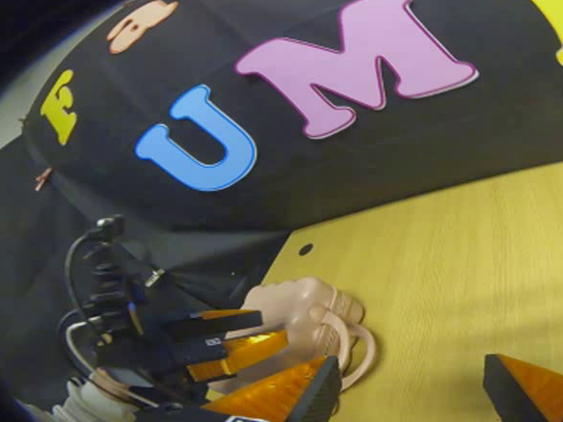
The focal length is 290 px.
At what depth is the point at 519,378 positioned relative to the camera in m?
0.069

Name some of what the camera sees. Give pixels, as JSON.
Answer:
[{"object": "suitcase", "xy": [303, 307]}]

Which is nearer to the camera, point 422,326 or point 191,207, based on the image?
point 422,326

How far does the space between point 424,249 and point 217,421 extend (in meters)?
0.538

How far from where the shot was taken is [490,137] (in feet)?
1.517

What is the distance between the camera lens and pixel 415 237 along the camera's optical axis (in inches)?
21.95

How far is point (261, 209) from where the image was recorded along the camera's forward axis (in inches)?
33.90

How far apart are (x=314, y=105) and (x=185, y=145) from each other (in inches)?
14.19

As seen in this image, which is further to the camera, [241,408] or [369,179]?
[369,179]

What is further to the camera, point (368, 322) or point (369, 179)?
point (369, 179)

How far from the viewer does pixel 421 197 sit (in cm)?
65.8

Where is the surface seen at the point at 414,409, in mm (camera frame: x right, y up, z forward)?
(152, -300, 271)

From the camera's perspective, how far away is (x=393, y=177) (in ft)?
2.110

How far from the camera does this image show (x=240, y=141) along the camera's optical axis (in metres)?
0.689

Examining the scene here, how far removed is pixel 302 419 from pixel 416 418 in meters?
0.322

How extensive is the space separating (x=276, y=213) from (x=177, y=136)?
409mm

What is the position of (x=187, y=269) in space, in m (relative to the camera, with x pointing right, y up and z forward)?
(-0.368, -0.212, 1.020)

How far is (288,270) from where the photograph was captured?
82.5cm
